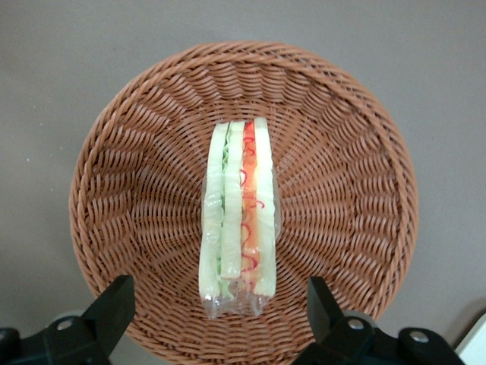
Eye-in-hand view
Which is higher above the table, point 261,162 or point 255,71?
Point 261,162 is higher.
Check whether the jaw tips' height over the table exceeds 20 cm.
No
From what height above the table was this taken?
It's 29.5 cm up.
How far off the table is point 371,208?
It's 3.0 cm up.
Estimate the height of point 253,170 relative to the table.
It's 7.6 cm up.
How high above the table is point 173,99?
It's 2.9 cm up.
